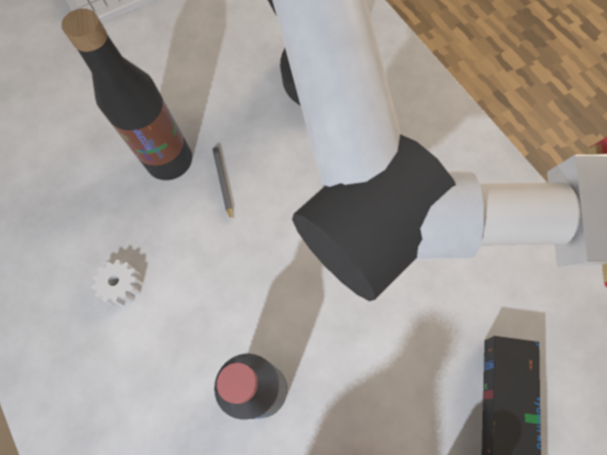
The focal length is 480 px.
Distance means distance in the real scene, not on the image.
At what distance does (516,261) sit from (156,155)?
0.432 m

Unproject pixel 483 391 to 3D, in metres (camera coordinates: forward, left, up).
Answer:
(0.501, -0.190, -0.174)

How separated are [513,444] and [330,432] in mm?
179

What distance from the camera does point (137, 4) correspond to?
712 mm

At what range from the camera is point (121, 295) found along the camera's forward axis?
542 mm

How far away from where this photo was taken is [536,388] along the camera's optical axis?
0.467m

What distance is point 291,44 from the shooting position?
34.0 centimetres

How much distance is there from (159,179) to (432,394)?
41.0 cm

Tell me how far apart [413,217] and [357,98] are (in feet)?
0.290

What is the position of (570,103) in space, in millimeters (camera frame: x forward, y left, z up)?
(1390, -792, 367)

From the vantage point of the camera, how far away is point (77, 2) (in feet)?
2.319

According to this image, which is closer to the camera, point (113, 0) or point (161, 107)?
point (161, 107)

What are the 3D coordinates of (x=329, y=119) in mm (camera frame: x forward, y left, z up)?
(330, -18, 74)

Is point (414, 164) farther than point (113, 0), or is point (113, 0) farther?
point (113, 0)

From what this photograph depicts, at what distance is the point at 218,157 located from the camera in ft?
2.015

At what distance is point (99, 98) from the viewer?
478 mm

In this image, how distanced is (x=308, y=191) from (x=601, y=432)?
0.413 m

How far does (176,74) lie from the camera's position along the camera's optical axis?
67.4 cm

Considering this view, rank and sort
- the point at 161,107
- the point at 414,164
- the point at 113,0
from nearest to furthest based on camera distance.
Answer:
the point at 414,164 < the point at 161,107 < the point at 113,0

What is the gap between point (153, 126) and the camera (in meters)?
0.516

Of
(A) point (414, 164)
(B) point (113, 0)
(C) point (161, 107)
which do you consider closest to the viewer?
(A) point (414, 164)
